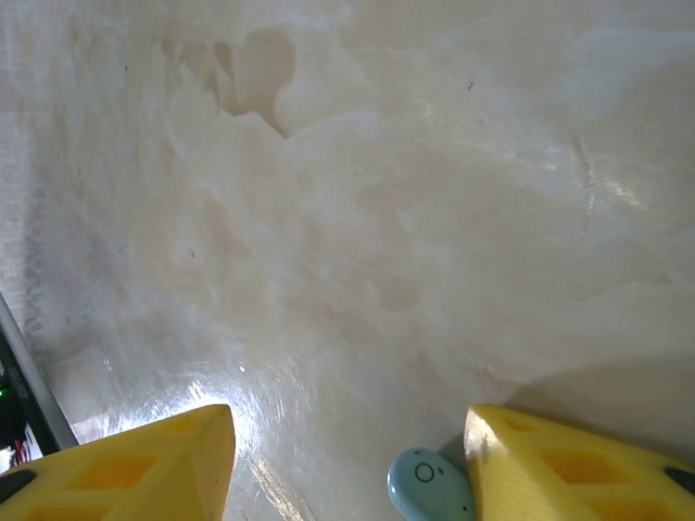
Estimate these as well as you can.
distance camera point (x=32, y=317)
(A) 145 mm
(B) 341 mm
(C) 223 mm
(D) 95 mm
Answer: B
distance camera point (x=211, y=54)
(A) 69 mm
(B) 139 mm
Answer: B
distance camera point (x=101, y=348)
(A) 141 mm
(B) 245 mm
(C) 81 mm
(D) 47 mm
Answer: B
distance camera point (x=59, y=295)
(A) 285 mm
(B) 106 mm
(C) 64 mm
(D) 174 mm
Answer: A
distance camera point (x=310, y=258)
(A) 121 mm
(B) 68 mm
(C) 39 mm
Answer: A
distance camera point (x=22, y=114)
(A) 135 mm
(B) 287 mm
(C) 64 mm
Answer: B
please estimate depth for point (x=282, y=84)
(A) 240 mm
(B) 119 mm
(C) 59 mm
(D) 484 mm
Answer: B
